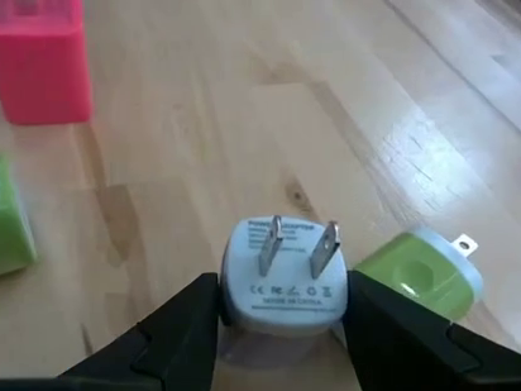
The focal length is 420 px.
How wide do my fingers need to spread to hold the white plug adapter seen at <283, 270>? I'd put it at 1.1 inches.
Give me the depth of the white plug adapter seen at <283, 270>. About 3.8 inches.
